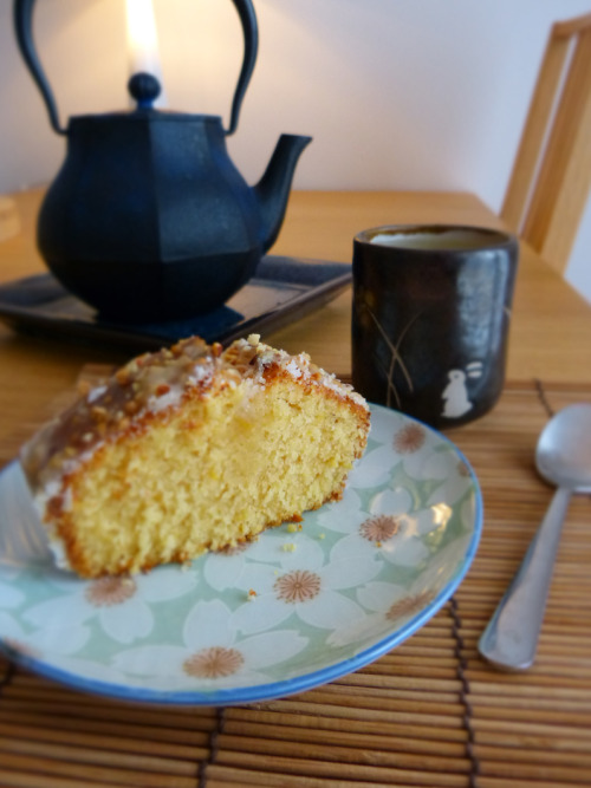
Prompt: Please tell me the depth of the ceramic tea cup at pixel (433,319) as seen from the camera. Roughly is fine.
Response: about 329 mm

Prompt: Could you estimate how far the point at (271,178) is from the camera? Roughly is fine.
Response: about 240 mm

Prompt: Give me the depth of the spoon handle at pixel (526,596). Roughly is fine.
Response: about 284 mm

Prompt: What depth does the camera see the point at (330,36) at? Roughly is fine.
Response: about 239 mm

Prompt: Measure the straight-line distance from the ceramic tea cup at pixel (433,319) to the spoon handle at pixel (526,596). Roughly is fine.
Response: about 120 mm

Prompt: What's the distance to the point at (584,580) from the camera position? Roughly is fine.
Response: about 297 mm

